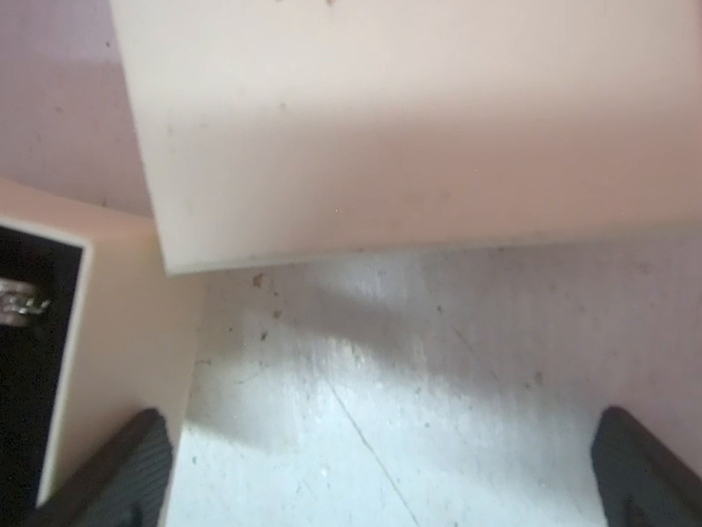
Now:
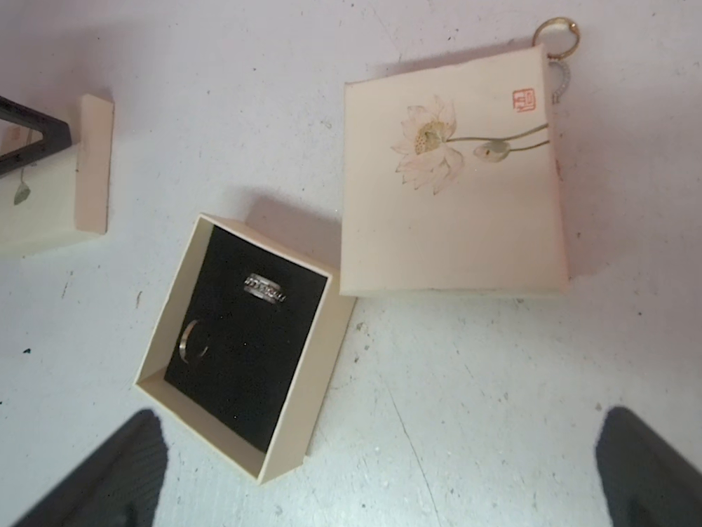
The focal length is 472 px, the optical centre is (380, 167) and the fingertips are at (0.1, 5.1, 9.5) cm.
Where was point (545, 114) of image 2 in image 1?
out of view
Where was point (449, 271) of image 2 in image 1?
[401, 206]
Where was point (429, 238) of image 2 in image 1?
[334, 122]
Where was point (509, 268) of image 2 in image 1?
[567, 171]
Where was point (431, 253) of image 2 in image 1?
[347, 168]
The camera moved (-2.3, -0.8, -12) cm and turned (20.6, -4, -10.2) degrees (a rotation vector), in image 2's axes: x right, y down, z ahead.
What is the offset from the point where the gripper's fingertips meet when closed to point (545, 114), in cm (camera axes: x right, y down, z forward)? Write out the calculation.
Same point in image 1: out of view, so can't triangulate
Depth by eye ≈ 18.3 cm
Right of the camera ≈ 6.4 cm
Down from the camera ≈ -1.9 cm
Offset = (right, down, depth) − fingertips = (6.4, -1.9, 18.3) − (0.1, 5.1, 9.5) = (6.3, -7.0, 8.8) cm
Would closing now pinch that exact spot? no
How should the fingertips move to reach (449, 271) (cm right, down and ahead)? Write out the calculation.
Same point in image 1: (401, 206)
Lens distortion: small
Without the rotation = (401, 206) rotated by (-20.6, 4, 10.2) degrees = (414, 397)
Shift in y = 397 − 271 = 126 px
Pixels from centre = 397 − 167 = 230 px
Depth = (focal length × move down − pixels from centre × move ahead) / shift = (472 × (-0.8) − 230 × (-12)) / 126 = (-377.6 − (-2760)) / 126 = 2382.4 / 126 = 18.9 cm
Right of the camera ≈ 2.8 cm
Down from the camera ≈ 3.9 cm
Offset = (right, down, depth) − fingertips = (2.8, 3.9, 18.9) − (0.1, 5.1, 9.5) = (2.7, -1.2, 9.4) cm
Would closing now pinch that exact spot? no
